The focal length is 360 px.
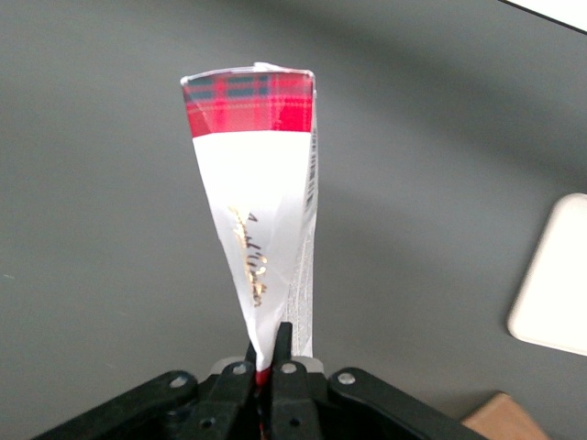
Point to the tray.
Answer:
[554,285]

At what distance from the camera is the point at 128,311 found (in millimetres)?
635

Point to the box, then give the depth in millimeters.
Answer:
[260, 212], 114 millimeters

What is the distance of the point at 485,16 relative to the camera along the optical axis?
20.12 inches

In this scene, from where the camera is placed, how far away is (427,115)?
0.544 meters

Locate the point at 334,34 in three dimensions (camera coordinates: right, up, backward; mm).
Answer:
(56, 281, -522)

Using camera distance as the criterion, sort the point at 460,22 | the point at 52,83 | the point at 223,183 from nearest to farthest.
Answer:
the point at 223,183 → the point at 460,22 → the point at 52,83

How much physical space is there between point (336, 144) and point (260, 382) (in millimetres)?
479

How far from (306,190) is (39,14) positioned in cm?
63.7

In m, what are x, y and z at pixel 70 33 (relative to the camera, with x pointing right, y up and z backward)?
(-0.340, 0.288, -0.532)

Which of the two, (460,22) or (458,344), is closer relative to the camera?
(460,22)

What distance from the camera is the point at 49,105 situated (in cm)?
55.7

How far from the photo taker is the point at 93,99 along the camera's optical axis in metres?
0.553

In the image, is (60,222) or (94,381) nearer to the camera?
(60,222)

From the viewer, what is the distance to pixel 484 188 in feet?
1.857

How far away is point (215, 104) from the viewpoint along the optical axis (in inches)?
4.27

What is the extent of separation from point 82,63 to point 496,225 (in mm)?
702

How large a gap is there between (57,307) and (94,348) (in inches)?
3.97

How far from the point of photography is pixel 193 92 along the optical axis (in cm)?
10.9
